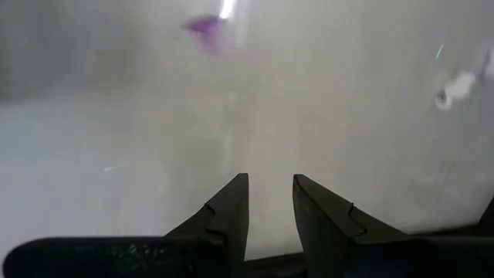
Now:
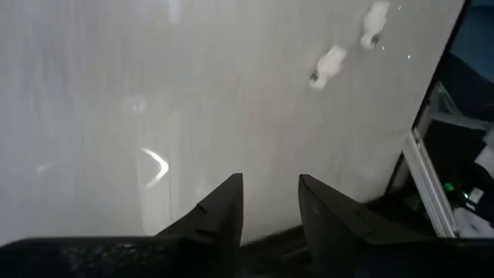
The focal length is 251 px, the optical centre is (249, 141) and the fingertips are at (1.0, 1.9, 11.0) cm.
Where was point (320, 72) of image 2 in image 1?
[446, 93]
